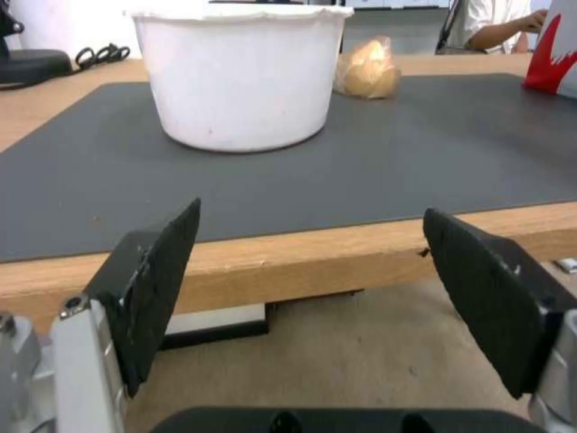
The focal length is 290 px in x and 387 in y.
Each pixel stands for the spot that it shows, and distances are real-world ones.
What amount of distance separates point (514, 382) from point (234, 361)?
104.6 cm

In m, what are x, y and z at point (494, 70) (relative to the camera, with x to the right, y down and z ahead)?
(0.453, -0.241, 0.632)

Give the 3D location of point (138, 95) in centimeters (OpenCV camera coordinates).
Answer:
(-21.4, -13.1, 41.6)

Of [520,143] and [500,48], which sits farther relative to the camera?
[500,48]

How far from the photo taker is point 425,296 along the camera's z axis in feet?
4.20

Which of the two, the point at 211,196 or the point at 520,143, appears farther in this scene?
the point at 520,143

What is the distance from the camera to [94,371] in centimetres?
6.3

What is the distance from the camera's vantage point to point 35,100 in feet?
1.31

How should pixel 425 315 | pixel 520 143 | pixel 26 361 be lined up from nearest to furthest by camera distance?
1. pixel 26 361
2. pixel 520 143
3. pixel 425 315

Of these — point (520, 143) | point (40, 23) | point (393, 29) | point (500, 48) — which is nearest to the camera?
point (520, 143)

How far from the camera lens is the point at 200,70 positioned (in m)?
0.23

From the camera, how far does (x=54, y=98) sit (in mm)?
407

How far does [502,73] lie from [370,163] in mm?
531

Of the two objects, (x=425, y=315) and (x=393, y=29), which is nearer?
(x=425, y=315)

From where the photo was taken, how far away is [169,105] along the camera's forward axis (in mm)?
262

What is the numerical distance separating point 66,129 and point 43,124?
4.2 centimetres

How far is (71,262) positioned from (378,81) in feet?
1.25

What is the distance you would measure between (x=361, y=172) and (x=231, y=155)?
0.12 m

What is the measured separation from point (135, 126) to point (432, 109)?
370 millimetres

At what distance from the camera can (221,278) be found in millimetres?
169

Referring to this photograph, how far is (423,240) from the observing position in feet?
0.61

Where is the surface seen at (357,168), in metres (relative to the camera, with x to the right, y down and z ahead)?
(0.060, -0.032, 0.253)

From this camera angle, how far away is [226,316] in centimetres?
108.3
